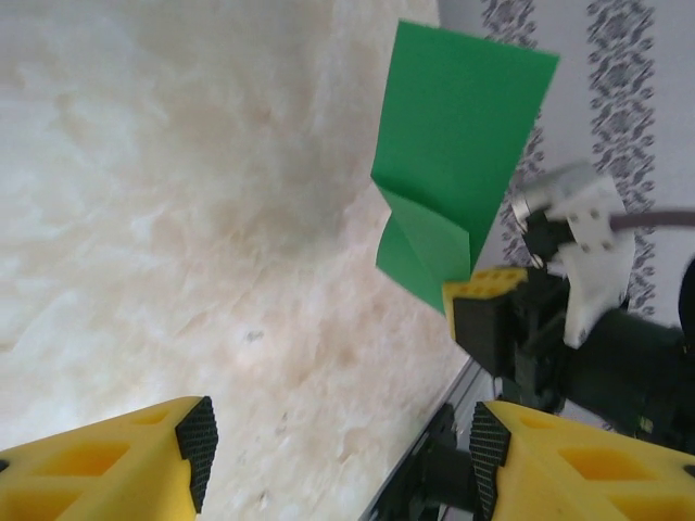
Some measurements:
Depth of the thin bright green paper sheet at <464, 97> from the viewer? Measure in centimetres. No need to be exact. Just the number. 24
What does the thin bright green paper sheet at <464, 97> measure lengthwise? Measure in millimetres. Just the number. 179
